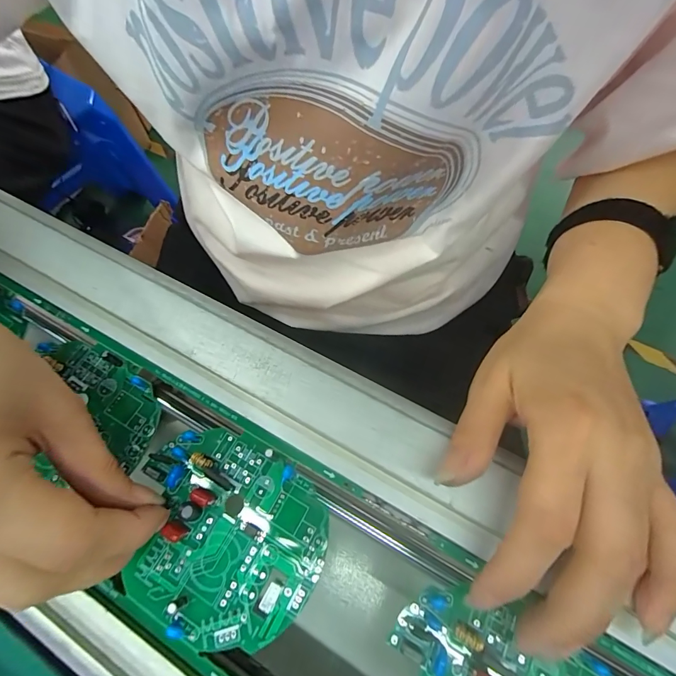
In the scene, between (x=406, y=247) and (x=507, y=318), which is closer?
(x=406, y=247)

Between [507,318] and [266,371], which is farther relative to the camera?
[507,318]

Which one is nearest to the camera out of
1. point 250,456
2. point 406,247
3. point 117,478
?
point 117,478

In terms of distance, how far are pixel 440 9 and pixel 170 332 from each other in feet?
0.625

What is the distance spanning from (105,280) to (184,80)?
12.0 cm

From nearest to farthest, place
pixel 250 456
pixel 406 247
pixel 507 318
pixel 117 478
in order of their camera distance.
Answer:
pixel 117 478 < pixel 250 456 < pixel 406 247 < pixel 507 318

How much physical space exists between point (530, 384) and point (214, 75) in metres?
0.209

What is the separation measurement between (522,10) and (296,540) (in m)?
0.231

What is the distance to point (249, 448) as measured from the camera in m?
0.194

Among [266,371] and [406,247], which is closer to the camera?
[266,371]

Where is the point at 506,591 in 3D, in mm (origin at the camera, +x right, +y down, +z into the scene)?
(63, 95, 142)

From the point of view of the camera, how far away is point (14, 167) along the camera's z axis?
61.4cm

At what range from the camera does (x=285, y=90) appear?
0.190m

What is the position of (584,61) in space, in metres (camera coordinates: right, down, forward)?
(0.106, -0.119, 0.163)

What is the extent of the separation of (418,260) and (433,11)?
0.476ft

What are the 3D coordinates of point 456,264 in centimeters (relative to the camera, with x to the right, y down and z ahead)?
(9.6, -6.0, 30.7)

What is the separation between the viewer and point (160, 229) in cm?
86.8

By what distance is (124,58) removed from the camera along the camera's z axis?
0.707 feet

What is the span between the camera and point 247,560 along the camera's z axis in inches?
6.78

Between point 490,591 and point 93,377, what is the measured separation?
221mm

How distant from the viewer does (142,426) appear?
0.657ft

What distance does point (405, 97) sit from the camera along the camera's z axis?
161 millimetres

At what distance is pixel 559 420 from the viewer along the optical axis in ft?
0.489
